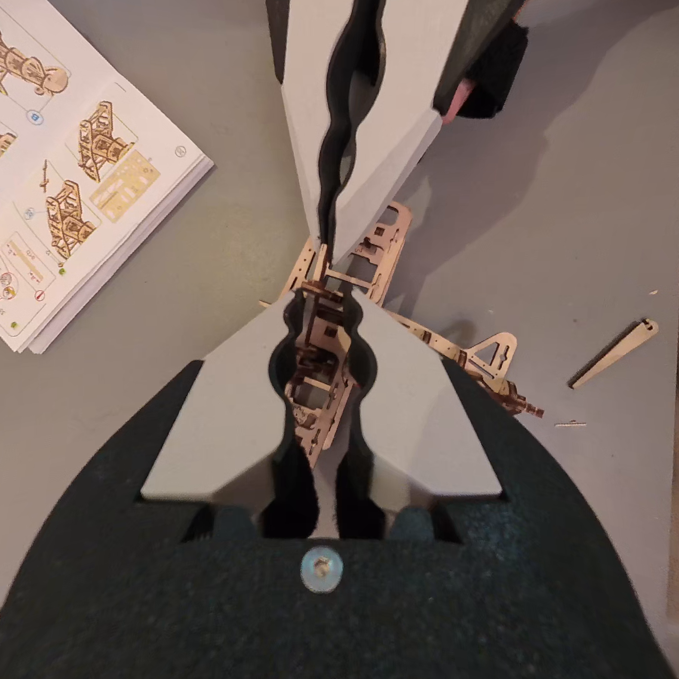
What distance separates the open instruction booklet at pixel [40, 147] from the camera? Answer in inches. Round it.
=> From where the picture was taken, the open instruction booklet at pixel [40, 147] is about 8 in away.
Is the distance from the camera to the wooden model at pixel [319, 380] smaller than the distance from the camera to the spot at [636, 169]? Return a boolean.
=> True
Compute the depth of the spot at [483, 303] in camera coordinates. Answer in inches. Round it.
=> Looking through the camera, the spot at [483, 303] is about 8 in away.
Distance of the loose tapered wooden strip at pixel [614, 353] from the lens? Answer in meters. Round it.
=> Measured from the camera, the loose tapered wooden strip at pixel [614, 353] is 0.18 m away.
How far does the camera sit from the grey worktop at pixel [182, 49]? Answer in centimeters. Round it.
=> The distance between the lens and the grey worktop at pixel [182, 49] is 21 cm.
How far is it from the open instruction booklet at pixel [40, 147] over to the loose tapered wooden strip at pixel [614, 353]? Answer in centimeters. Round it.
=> A straight line from the open instruction booklet at pixel [40, 147] to the loose tapered wooden strip at pixel [614, 353] would be 36 cm long.
